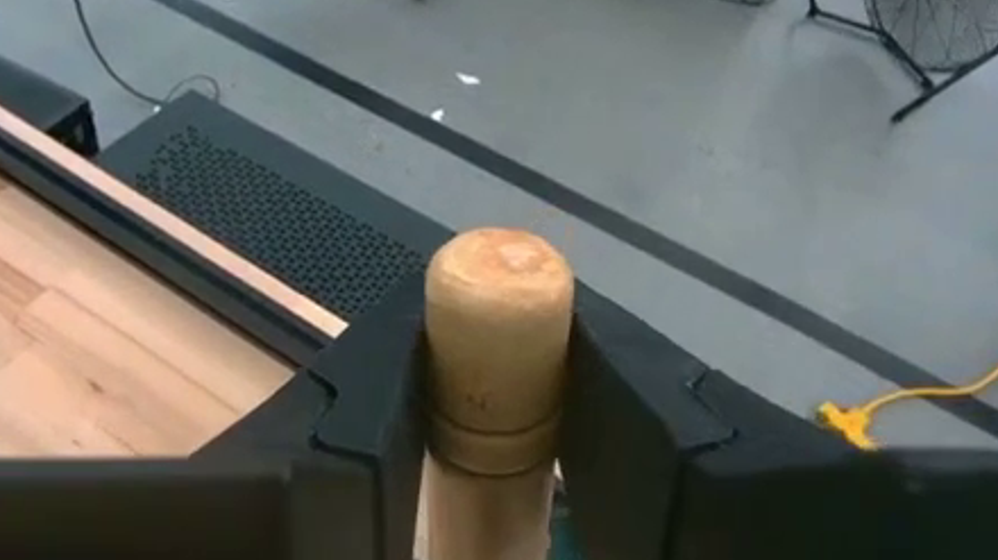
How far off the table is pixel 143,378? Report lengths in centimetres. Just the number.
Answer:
0.0
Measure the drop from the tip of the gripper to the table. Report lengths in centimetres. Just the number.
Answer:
26.8
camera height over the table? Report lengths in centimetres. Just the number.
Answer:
35.8
